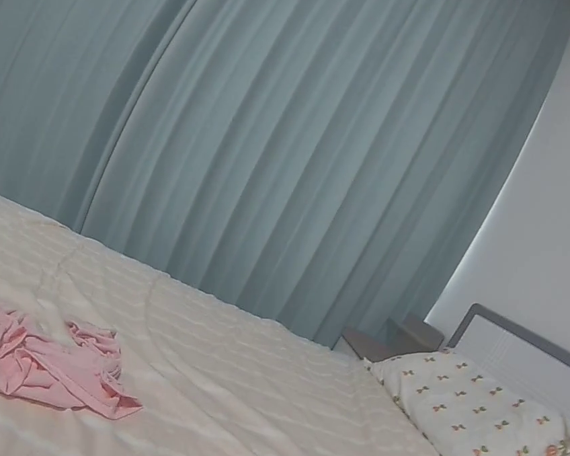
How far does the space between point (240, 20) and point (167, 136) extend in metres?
0.58

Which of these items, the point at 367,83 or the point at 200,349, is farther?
the point at 367,83

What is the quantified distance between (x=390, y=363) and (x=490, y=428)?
18.10 inches

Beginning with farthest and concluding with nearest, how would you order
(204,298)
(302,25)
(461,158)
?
(461,158), (302,25), (204,298)

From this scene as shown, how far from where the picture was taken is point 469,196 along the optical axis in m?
1.65

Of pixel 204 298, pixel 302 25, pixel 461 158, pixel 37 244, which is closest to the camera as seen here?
pixel 37 244

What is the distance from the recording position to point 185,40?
1410 mm

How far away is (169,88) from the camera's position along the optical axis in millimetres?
1419

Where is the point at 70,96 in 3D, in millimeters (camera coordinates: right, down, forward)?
(-898, -603, 1367)

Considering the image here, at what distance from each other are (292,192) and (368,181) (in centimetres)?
34.8

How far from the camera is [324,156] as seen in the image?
1.53m

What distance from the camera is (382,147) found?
156.5cm

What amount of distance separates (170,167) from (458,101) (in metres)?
1.35

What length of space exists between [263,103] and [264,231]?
0.54 metres

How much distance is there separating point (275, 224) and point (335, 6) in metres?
1.02

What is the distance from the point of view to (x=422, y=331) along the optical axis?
153.5cm

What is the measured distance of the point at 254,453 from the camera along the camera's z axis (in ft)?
1.50

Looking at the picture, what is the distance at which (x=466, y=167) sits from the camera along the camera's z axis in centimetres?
163.1

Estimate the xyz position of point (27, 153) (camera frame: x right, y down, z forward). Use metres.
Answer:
(-1.115, -0.383, 1.358)

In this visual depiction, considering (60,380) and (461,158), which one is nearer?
(60,380)

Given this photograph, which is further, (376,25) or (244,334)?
(376,25)

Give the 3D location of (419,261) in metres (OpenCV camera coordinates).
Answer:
(0.662, 0.149, 1.660)

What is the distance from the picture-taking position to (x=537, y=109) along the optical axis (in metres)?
1.65
